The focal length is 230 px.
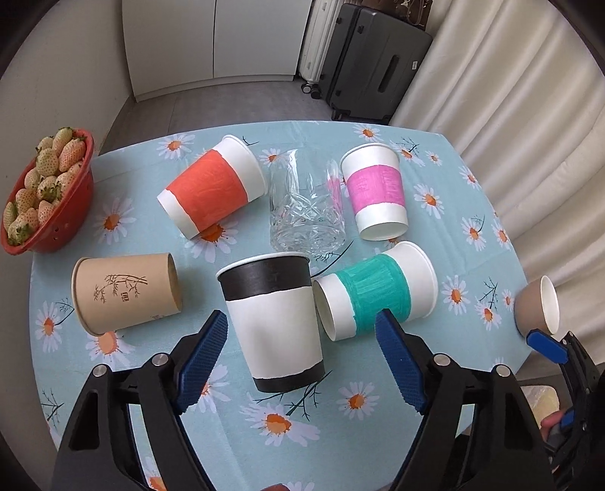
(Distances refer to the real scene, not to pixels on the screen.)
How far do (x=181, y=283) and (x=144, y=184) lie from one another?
0.145 metres

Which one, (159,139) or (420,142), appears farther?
(420,142)

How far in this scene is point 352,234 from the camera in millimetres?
258

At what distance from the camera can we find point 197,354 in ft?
0.253

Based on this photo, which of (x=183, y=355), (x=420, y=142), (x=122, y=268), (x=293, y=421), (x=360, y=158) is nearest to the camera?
(x=183, y=355)

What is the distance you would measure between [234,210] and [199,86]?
136.7 centimetres

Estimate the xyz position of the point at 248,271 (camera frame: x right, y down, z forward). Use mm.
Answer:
(-36, 12, 148)

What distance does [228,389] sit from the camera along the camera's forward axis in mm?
168

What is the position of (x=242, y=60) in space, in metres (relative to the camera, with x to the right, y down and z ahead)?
(-0.351, -1.100, 0.966)

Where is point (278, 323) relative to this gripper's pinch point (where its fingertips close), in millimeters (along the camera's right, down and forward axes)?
(-16, 10, 14)

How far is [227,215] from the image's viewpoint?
0.717 feet

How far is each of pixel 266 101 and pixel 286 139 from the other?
0.996 metres

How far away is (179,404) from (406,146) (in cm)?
45.4

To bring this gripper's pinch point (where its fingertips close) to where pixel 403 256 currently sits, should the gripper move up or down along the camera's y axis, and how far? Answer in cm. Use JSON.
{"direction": "up", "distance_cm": 3.2}

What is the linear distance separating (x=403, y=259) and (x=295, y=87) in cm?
142.2

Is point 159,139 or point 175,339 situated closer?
point 175,339

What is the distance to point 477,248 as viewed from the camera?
0.298 meters

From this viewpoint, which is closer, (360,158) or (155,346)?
(155,346)

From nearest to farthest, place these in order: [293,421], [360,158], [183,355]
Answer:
1. [183,355]
2. [293,421]
3. [360,158]

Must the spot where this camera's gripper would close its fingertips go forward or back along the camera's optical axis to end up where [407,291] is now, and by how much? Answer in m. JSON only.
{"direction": "forward", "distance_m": 0.037}

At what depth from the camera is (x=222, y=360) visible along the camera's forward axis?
0.178 meters

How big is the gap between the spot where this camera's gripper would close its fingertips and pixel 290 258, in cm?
4.0

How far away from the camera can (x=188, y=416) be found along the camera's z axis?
14.9 centimetres

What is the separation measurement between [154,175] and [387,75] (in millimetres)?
1071

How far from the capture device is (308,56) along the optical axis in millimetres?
982

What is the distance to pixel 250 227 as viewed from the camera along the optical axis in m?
0.237

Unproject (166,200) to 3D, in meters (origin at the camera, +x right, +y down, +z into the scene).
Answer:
(-0.118, -0.045, 0.173)
